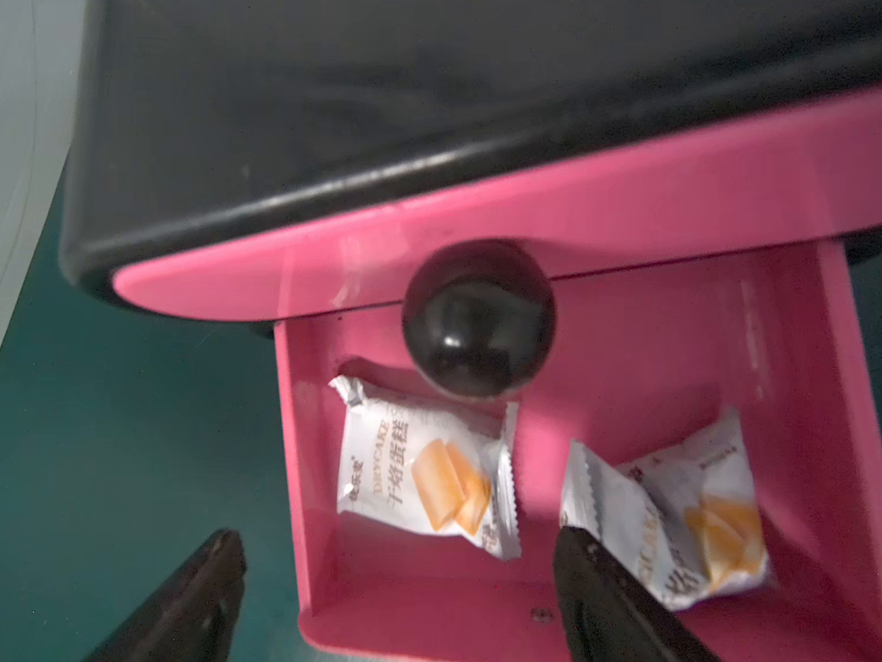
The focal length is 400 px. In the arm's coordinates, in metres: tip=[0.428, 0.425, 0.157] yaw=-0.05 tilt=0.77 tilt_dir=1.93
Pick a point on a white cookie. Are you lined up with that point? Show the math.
White cookie: pixel (425, 475)
Where the gripper would land if lowered vertically: (438, 519)
Gap right in the image ≈ -0.004 m
Gap up in the image ≈ 0.014 m
Image right, in the arm's axes = (cos(yaw), sin(yaw)) = (cos(-0.05), sin(-0.05)) = (0.999, -0.050)
Image up, in the arm's axes = (-sin(yaw), cos(yaw)) = (0.050, 0.999)
Move = gap right × image right + gap up × image up = -0.004 × (0.999, -0.050) + 0.014 × (0.050, 0.999) = (-0.003, 0.014) m
Goal = tip + move = (0.428, 0.425) + (-0.003, 0.014) = (0.425, 0.439) m
Distance to move = √((-0.003)² + 0.014²) = 0.014 m
Lined up (within 0.02 m)? 0.014 < 0.02, so yes
